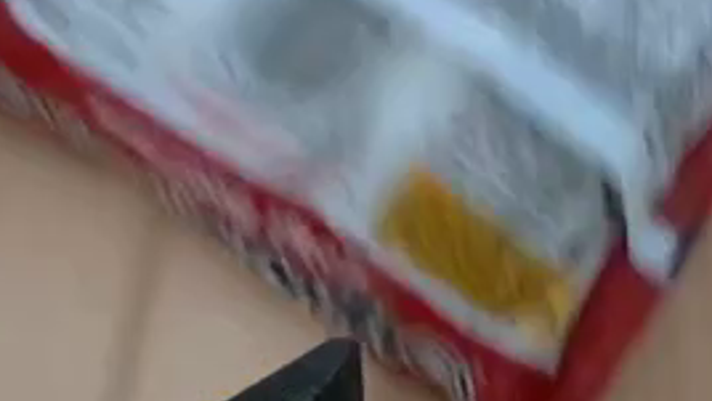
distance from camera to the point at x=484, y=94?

14.7 cm.

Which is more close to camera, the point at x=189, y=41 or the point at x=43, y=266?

The point at x=189, y=41.

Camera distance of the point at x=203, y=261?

17.9 cm.

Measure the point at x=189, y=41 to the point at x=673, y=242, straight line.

9.6 cm.

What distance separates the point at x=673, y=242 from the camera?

16.2 cm.

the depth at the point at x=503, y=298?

14.6 cm.

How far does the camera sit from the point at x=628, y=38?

15.7 cm.

